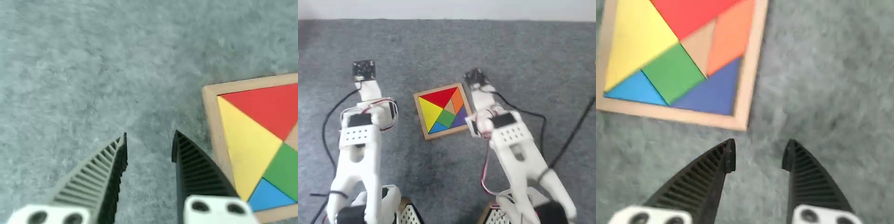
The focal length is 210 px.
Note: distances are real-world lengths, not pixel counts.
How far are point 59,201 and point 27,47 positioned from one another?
0.559 ft

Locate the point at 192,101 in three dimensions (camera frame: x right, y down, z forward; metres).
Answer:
(0.041, -0.010, 0.194)

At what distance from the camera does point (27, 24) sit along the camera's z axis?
20.0 cm

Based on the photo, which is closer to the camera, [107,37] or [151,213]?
[151,213]

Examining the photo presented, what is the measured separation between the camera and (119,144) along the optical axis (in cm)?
11.6

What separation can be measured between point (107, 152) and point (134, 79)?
10.1 cm

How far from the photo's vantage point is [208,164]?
10.0cm

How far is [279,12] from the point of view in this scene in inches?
8.38

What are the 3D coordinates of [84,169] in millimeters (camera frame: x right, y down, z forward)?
(-29, 26, 94)

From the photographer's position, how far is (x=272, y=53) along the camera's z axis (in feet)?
0.674

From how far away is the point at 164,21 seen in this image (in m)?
0.206

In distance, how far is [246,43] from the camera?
0.675ft

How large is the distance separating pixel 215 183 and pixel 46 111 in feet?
0.508

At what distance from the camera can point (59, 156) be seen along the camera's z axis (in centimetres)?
18.1

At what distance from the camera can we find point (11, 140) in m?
0.181

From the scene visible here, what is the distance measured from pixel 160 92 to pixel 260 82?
0.298 feet

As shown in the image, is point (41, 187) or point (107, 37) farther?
point (107, 37)

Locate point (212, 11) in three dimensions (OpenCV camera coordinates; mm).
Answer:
(63, -100, 210)

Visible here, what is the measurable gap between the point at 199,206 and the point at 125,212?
0.116 meters
